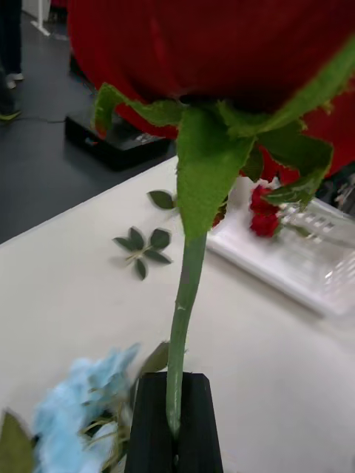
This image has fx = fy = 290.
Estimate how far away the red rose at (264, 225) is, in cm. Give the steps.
True span ≈ 6.5 cm
Opposite edges: (250, 225), (278, 225)
Apparent span = 278 − 250 = 28 px
Depth = focal length × true span ÷ apparent span = 290 × 6.5 ÷ 28 = 67.3 cm
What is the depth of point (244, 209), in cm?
78.8
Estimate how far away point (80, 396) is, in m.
0.284
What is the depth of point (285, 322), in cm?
55.1
